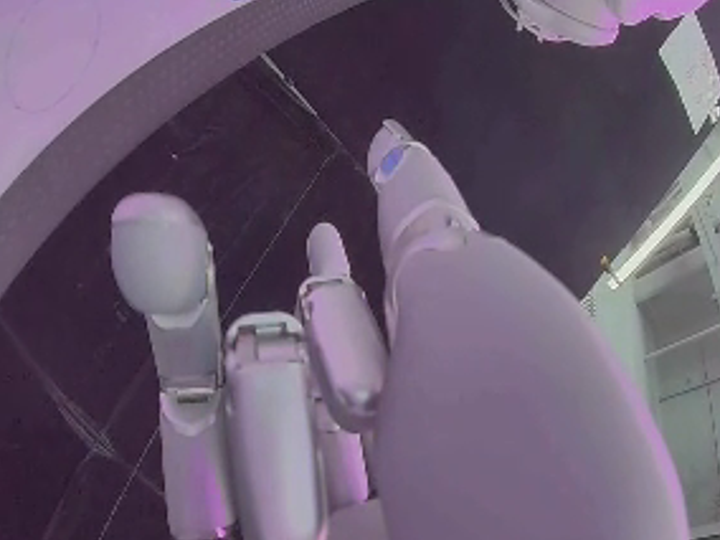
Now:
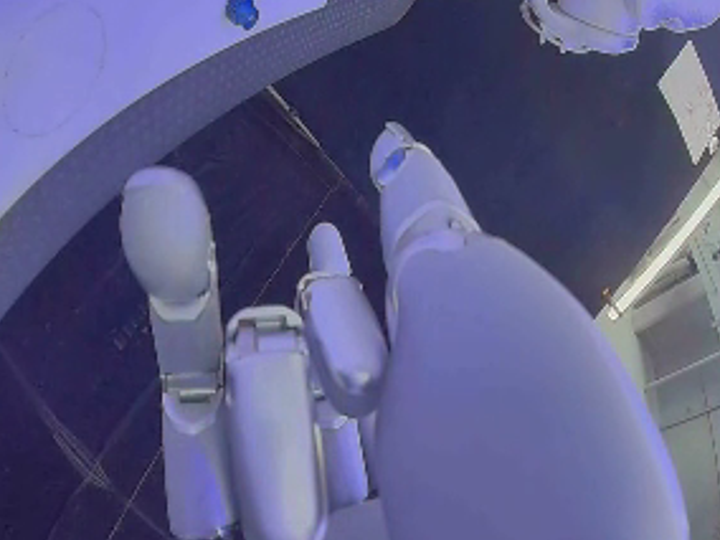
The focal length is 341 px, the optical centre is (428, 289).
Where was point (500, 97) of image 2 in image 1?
[497, 63]
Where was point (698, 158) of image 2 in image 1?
[699, 126]
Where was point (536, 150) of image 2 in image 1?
[533, 116]
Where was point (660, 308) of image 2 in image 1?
[661, 279]
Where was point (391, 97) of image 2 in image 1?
[386, 65]
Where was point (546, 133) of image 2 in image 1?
[544, 98]
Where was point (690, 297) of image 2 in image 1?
[691, 269]
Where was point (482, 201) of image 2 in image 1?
[480, 167]
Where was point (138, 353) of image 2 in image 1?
[139, 324]
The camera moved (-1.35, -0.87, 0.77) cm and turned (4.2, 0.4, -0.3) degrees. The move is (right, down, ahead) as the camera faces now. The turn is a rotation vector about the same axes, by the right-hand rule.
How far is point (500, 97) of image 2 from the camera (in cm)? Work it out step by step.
Same point in image 1: (497, 63)
Lens distortion: too large to triangulate
Depth ≈ 93.5 cm
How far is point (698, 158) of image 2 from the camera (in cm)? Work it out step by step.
Same point in image 1: (699, 126)
Lens distortion: too large to triangulate
Depth ≈ 99.1 cm
